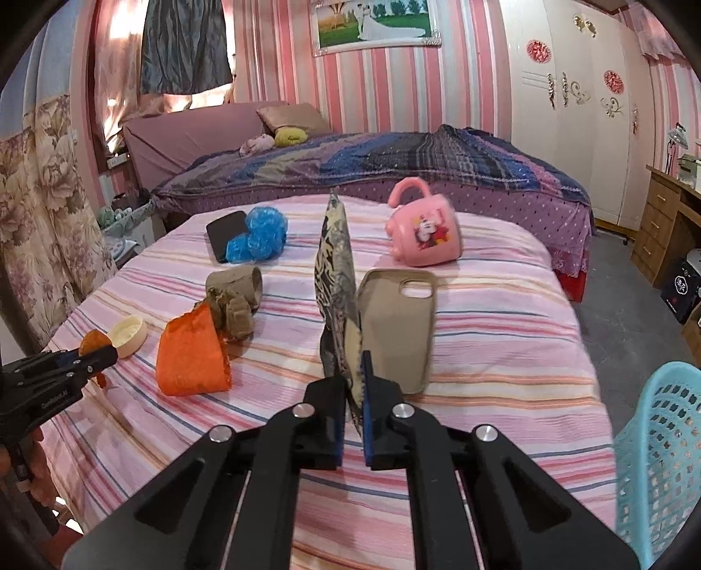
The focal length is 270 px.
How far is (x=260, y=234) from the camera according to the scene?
319 millimetres

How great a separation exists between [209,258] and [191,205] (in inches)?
39.82

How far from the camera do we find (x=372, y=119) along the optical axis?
2.375 meters

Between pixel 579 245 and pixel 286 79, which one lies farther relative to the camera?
pixel 286 79

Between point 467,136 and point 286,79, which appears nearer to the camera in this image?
point 467,136

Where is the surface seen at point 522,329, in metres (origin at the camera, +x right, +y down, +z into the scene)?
(0.146, 0.035, 0.195)

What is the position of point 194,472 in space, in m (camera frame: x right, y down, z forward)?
(-0.039, 0.046, 0.048)

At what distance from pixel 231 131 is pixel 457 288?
2.274m

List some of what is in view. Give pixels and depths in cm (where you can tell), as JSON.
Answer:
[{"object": "orange bag", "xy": [191, 355], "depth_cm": 17.6}, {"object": "tan phone case", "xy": [399, 325], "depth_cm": 22.5}, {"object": "pink mug", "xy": [425, 237], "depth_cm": 26.6}, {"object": "light blue basket", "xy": [657, 439]}, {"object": "grey printed snack wrapper", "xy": [335, 281], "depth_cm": 10.3}]

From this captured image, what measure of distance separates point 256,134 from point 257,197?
5.110ft

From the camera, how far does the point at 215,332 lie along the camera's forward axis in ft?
0.611

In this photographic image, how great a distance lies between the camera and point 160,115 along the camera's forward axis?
3.908ft

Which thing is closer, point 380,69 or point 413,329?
point 413,329

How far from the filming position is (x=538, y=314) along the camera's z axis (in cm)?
20.6

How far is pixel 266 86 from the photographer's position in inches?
86.06

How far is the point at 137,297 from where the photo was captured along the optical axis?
0.986 feet

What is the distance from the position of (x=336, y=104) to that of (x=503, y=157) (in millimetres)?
2230

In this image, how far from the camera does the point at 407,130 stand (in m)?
2.334
